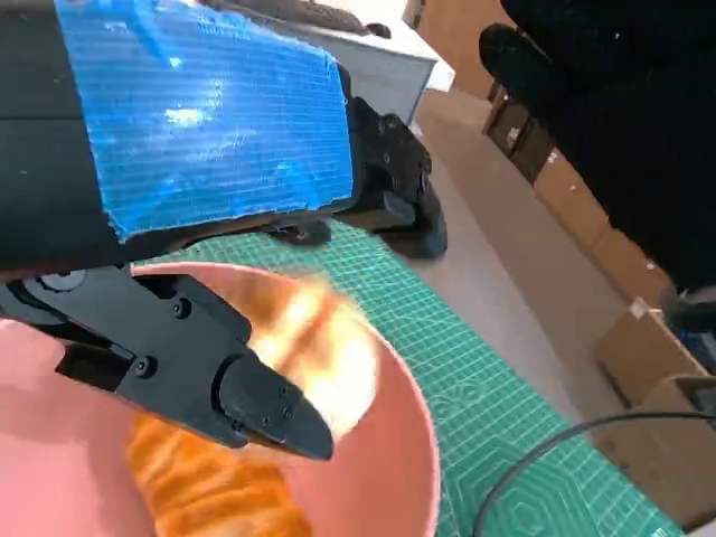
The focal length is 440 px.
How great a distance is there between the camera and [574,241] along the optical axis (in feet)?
7.28

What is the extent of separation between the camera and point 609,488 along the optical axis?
0.31 m

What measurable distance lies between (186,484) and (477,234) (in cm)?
196.6

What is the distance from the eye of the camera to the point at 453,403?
1.097 ft

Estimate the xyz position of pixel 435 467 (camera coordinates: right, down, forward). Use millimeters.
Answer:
(33, 83, 185)

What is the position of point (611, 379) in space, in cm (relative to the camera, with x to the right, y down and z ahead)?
(86.8, 37.0, 148.2)

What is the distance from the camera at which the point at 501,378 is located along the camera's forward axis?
36.8 centimetres

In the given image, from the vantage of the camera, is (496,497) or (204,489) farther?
(496,497)

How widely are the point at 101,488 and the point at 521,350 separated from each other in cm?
145.3

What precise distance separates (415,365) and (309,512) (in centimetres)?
16.4

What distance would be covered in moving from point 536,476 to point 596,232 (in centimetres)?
209.5

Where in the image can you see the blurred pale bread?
(324, 346)

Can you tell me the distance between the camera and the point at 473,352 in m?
0.38

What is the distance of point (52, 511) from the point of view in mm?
193

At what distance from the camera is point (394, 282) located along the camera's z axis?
0.44m

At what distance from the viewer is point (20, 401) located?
0.19 meters

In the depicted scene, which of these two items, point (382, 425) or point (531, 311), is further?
point (531, 311)

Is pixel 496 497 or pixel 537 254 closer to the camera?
pixel 496 497
